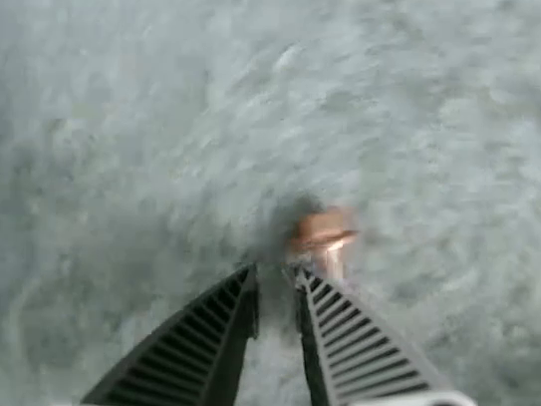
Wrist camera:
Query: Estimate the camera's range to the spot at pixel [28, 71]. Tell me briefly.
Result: Looks like 13.6 centimeters.
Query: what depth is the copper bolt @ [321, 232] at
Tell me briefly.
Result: 11.3 centimeters or so.
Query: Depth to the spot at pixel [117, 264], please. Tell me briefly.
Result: 13.0 centimeters, roughly.
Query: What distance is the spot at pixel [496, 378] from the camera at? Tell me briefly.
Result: Somewhere near 12.6 centimeters.
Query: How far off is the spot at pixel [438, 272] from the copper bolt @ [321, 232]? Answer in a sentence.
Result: It's about 4.0 centimeters.
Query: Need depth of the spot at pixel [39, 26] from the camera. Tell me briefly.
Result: Approximately 13.7 centimeters.
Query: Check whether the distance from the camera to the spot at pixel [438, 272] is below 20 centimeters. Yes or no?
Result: Yes.
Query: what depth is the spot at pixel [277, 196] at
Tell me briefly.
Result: 13.1 centimeters.
